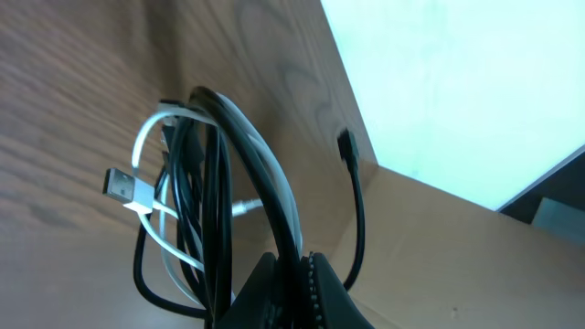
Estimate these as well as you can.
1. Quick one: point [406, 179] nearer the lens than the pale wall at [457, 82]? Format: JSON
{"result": false}
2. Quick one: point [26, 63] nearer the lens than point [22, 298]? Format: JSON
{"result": true}
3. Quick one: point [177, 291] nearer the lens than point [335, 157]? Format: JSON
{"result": true}
